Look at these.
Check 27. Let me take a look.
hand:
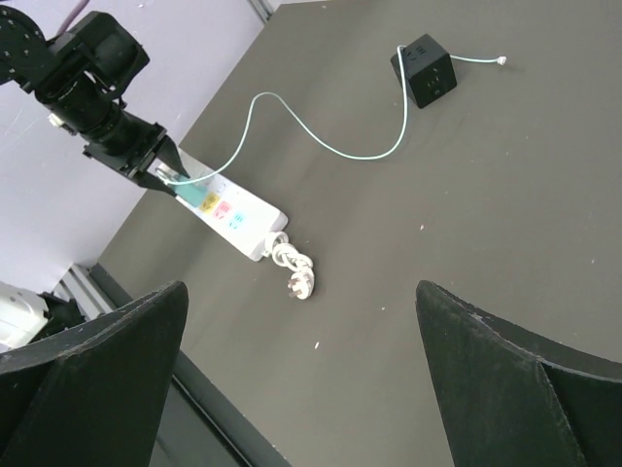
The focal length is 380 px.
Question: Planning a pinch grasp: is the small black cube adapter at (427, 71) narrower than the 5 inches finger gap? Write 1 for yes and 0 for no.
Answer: 1

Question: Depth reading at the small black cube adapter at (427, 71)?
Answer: About 19.2 inches.

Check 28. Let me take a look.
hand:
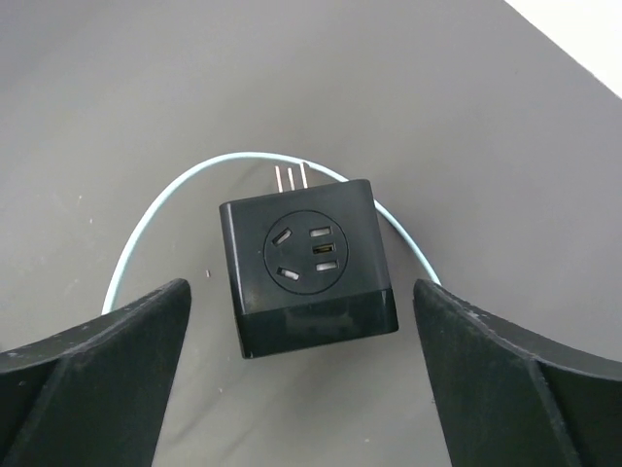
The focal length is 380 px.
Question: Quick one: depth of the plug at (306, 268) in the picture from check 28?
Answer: I'd say 5.4 inches.

